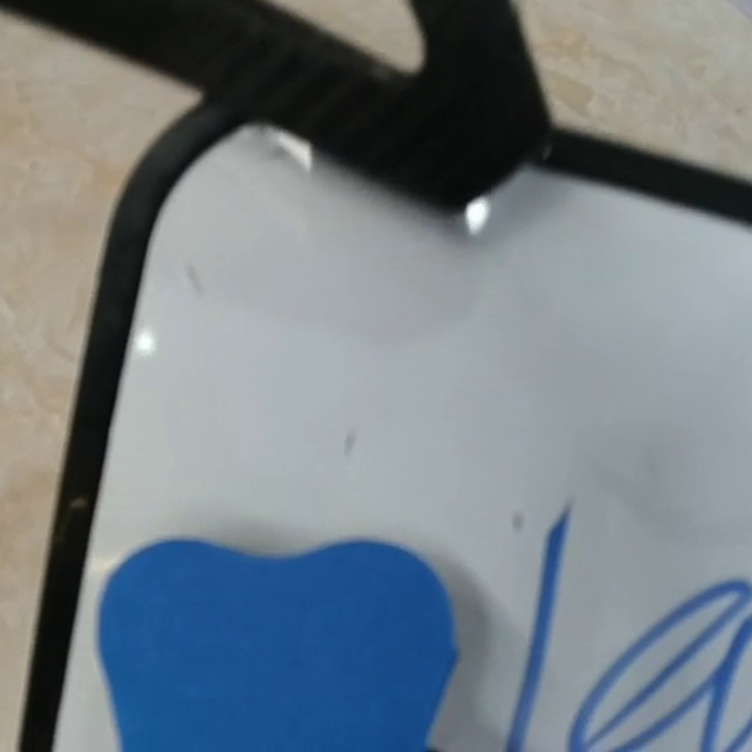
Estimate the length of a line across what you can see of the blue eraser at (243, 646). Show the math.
Actual span ≈ 3.8 cm
Edges: (100, 646), (455, 646)
Apparent span = 455 - 100 = 355 px
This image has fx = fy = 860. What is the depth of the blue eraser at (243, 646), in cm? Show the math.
Depth = focal length · actual span / apparent span = 860 · 3.8 / 355 = 9.2 cm
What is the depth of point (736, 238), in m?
0.09
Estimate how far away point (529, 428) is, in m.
0.10
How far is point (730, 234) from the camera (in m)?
0.09
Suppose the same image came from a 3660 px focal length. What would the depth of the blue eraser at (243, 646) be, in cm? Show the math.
Depth = focal length · actual span / apparent span = 3660 · 3.8 / 355 = 39.2 cm
